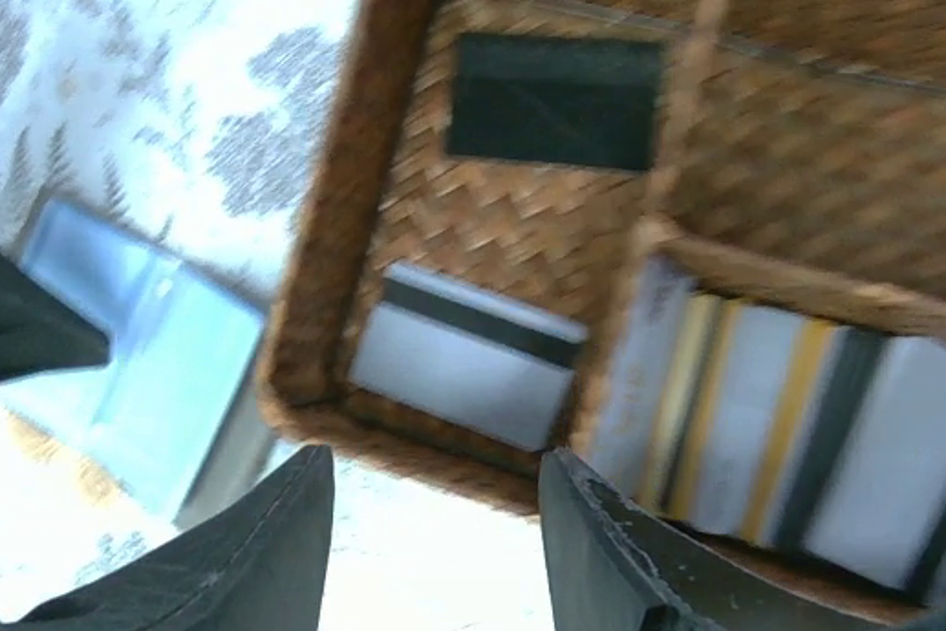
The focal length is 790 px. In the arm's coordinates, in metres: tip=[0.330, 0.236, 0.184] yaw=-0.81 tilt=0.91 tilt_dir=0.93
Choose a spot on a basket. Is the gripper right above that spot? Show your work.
Basket: at (930, 174)
Where the gripper would land: (532, 419)
Gap right in the image ≈ 0.149 m
Gap up in the image ≈ 0.093 m
Image right, in the arm's axes = (cos(yaw), sin(yaw)) = (cos(-0.81), sin(-0.81)) = (0.689, -0.724)
Image up, in the arm's axes = (-sin(yaw), cos(yaw)) = (0.724, 0.689)
Move = gap right × image right + gap up × image up = 0.149 × (0.689, -0.724) + 0.093 × (0.724, 0.689) = (0.170, -0.044) m
Goal = tip + move = (0.330, 0.236) + (0.170, -0.044) = (0.500, 0.192) m
Length of the move = √(0.170² + (-0.044)²) = 0.176 m
Lined up (within 0.02 m)? 0.176 ≥ 0.02, so no
